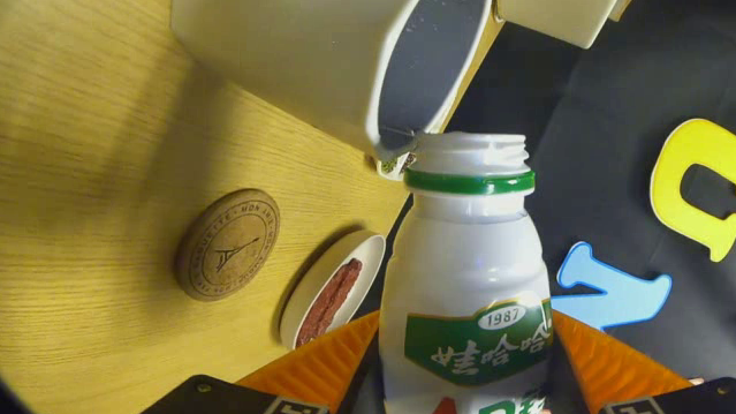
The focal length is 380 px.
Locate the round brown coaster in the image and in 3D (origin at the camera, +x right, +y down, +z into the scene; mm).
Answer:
(227, 243), at (-91, 28, 229)

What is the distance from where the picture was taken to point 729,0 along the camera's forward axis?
15.57 inches

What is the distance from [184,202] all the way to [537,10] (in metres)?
0.450

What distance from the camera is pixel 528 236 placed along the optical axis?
0.098m

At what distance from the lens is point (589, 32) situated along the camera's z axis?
1.181 ft

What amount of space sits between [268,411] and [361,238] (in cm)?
31.4

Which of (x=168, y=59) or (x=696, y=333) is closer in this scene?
(x=168, y=59)

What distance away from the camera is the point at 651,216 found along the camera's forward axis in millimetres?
569

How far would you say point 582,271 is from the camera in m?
0.636

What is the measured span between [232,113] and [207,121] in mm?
17

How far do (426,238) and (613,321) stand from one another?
75.5 centimetres

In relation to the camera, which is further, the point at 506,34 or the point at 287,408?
the point at 506,34

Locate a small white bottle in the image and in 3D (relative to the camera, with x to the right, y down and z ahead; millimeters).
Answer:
(467, 291), at (24, 25, 93)

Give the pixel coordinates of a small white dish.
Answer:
[332,288]

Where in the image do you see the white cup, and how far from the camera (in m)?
(323, 25), 0.076 m

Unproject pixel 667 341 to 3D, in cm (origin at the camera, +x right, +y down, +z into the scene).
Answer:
(61.4, 37.2, 58.4)

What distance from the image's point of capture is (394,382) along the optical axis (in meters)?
0.111

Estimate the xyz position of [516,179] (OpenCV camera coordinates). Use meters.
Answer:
(0.038, -0.008, 0.091)

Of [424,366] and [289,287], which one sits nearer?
[424,366]

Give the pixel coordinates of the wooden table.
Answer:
[69,118]

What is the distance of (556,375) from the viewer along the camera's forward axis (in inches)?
3.98

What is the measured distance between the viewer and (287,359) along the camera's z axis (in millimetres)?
113
